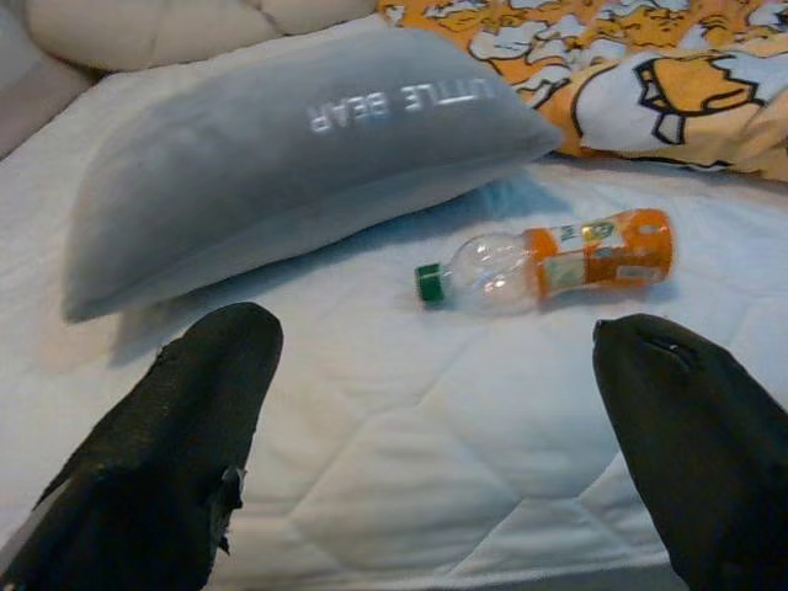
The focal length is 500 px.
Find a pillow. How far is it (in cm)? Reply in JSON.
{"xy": [297, 150], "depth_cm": 38.1}
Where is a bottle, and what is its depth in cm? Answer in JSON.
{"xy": [499, 271], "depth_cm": 37.4}
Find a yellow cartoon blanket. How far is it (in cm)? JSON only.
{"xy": [663, 80], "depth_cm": 45.0}
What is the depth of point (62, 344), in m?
0.443
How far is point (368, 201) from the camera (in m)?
0.422
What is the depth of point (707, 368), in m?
0.072
